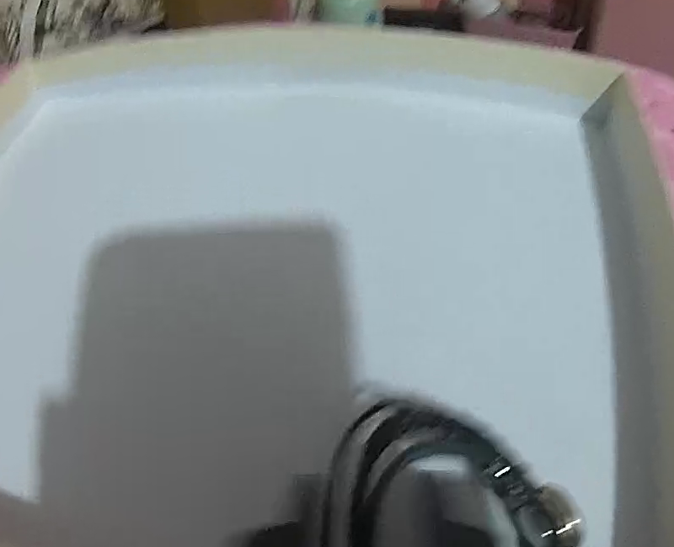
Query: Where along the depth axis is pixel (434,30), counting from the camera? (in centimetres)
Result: around 84.2cm
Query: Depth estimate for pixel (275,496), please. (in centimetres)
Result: around 13.5cm
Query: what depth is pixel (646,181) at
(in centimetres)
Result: around 16.7cm
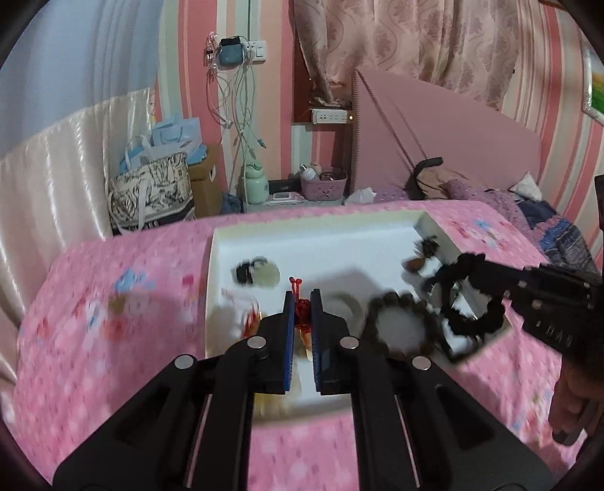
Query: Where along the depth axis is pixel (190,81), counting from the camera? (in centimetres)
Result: around 65.1cm
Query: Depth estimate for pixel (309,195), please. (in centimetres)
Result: around 96.4cm
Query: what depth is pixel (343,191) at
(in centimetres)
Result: around 97.4cm
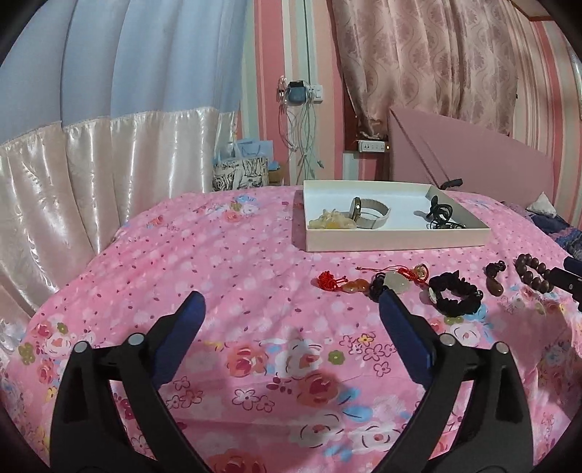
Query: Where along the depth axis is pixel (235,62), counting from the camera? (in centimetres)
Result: around 85.3cm
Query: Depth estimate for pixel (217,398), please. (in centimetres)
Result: around 12.3cm
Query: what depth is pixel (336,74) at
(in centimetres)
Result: around 91.4cm
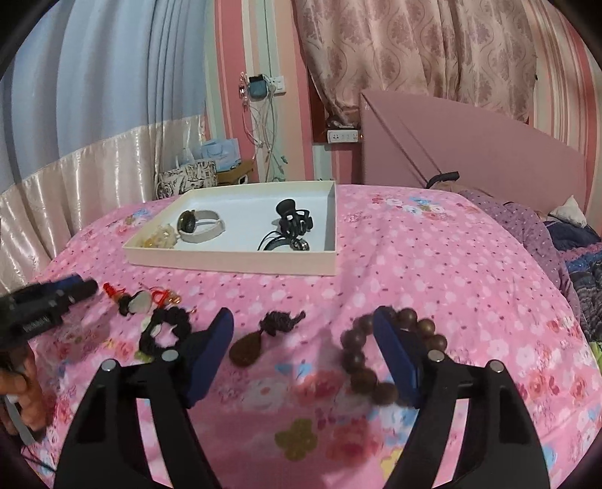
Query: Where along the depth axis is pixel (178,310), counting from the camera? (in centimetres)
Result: around 20.2cm
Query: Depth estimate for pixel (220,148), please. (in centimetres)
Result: around 100.7cm
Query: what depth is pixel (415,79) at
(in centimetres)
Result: around 76.4cm
